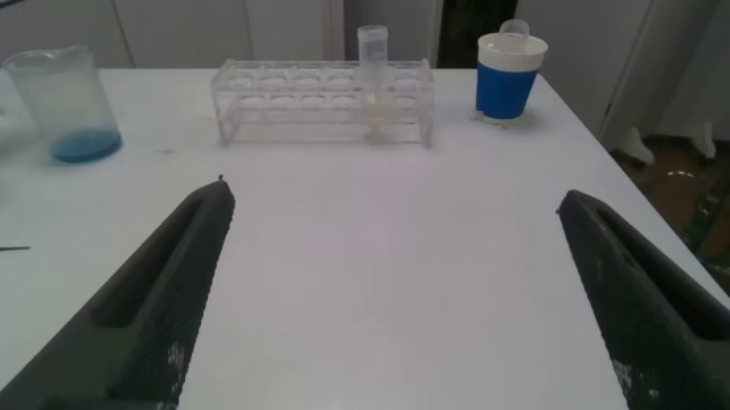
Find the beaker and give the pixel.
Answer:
[66, 102]

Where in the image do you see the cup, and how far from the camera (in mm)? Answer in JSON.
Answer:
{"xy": [509, 74], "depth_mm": 493}

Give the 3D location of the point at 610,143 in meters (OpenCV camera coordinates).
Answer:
(0.961, -0.240, 1.692)

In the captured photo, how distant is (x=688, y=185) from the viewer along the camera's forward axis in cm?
160.0

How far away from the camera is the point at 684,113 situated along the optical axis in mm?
1777

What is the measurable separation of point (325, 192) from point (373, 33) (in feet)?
0.588

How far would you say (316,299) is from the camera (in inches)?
12.45

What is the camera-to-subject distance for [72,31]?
1.313 metres

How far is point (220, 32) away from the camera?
1354 millimetres

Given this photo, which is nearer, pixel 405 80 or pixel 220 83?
pixel 220 83

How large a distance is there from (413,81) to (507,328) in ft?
1.046

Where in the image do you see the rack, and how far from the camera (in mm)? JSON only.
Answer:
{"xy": [324, 102], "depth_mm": 506}

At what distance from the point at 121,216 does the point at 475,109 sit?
42.3 cm

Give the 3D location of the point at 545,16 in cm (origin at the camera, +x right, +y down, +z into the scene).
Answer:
(60.7, -63.3, 146.2)

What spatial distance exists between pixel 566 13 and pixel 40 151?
1.529m

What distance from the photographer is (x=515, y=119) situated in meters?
0.542

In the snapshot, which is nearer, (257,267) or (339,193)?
(257,267)

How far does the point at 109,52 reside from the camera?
4.518 feet

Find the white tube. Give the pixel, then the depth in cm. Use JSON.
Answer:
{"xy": [373, 74], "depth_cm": 47.3}

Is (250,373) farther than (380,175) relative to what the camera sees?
No

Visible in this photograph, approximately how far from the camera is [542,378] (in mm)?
267
